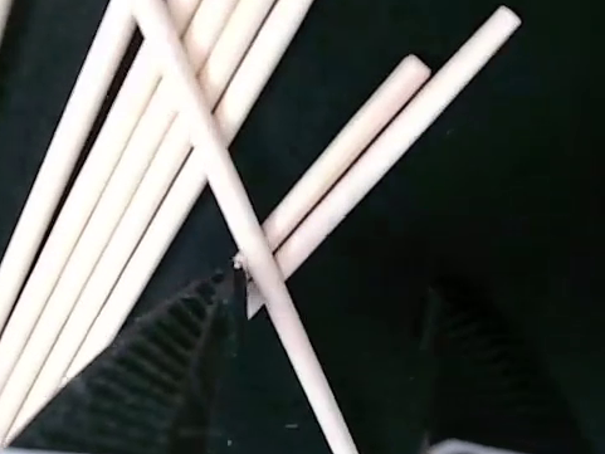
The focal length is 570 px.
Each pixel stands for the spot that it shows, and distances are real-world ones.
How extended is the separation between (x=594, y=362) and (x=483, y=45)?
82 mm

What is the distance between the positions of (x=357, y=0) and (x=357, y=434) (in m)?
0.106

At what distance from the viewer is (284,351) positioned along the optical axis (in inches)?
5.47

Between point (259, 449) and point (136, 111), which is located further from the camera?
point (259, 449)

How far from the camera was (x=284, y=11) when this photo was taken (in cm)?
10.6

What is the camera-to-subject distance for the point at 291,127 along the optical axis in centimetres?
11.5

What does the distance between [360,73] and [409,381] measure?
76mm

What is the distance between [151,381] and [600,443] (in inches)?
4.67

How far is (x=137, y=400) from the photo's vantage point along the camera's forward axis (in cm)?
9.2

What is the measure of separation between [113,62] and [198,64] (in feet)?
0.054

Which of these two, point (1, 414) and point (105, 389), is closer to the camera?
point (105, 389)

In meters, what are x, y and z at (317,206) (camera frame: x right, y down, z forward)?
(0.003, -0.004, 0.122)

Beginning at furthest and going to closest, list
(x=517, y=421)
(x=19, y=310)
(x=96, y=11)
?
1. (x=19, y=310)
2. (x=96, y=11)
3. (x=517, y=421)

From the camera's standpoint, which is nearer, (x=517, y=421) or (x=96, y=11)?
(x=517, y=421)

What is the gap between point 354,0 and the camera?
4.15 inches

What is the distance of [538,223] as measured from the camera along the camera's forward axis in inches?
4.90

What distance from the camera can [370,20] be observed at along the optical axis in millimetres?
107

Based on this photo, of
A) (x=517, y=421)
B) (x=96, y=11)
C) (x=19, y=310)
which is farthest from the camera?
(x=19, y=310)

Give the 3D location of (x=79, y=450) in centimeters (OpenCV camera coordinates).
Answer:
(-3.2, 3.2, 8.2)

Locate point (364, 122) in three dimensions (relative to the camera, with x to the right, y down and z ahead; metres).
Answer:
(0.012, -0.021, 0.114)

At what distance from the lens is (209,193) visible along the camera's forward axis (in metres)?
0.123

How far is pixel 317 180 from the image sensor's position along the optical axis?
0.390 feet

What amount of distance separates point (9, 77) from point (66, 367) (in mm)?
71
